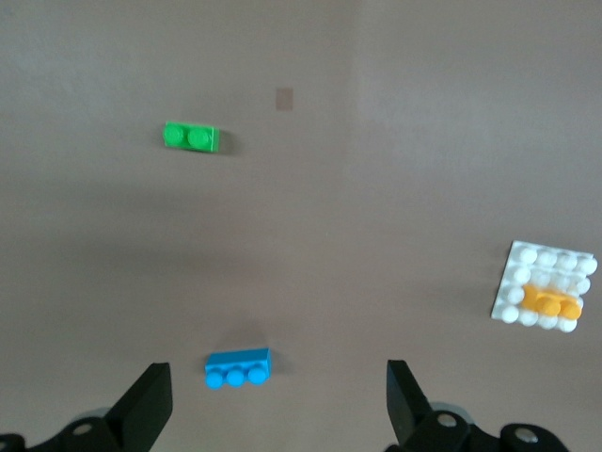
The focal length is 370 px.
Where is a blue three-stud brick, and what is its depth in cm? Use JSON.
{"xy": [237, 366], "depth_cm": 54.6}
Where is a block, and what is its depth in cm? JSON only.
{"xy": [551, 303], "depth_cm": 53.1}
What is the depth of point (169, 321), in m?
0.572
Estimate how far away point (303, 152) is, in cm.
52.2
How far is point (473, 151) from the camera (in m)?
0.524
